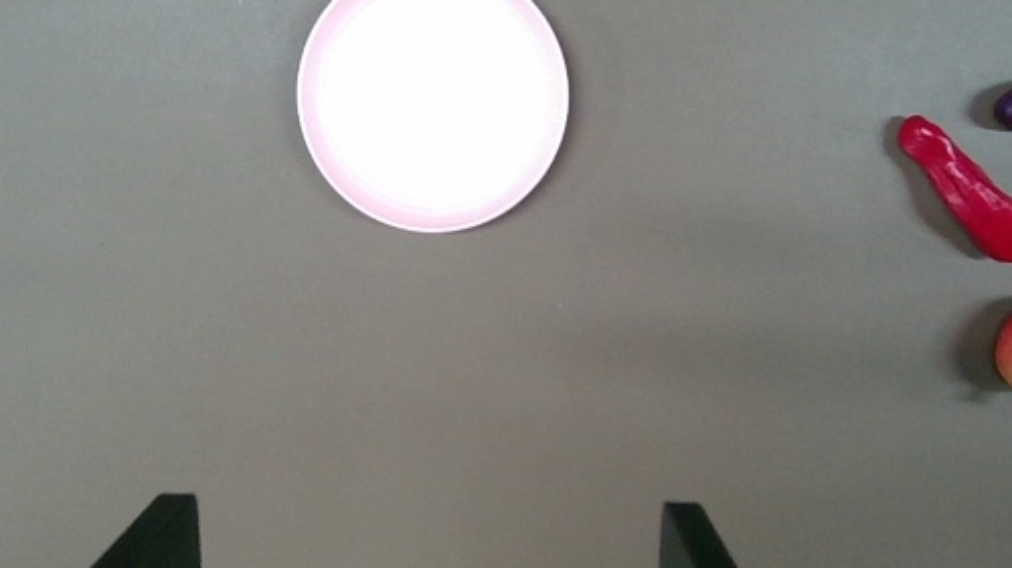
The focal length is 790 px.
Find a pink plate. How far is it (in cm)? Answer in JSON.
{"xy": [430, 71], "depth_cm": 58.7}
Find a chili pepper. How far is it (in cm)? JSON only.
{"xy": [1006, 231], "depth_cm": 56.2}
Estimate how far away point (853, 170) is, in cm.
59.3
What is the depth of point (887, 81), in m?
0.58
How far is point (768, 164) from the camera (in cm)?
59.5
